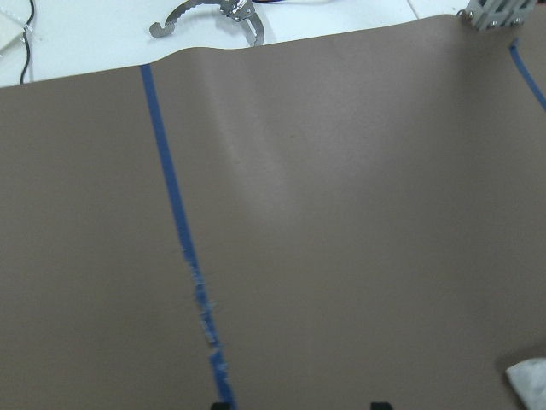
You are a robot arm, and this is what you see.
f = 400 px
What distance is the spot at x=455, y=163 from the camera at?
Approx. 15.0 inches.

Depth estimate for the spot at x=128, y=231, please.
Approx. 13.1 inches.

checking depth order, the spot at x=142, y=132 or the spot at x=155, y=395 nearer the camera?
The spot at x=155, y=395.

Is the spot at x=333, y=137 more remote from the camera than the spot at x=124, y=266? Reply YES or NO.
YES.

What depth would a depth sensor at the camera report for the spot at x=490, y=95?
Approx. 16.5 inches.

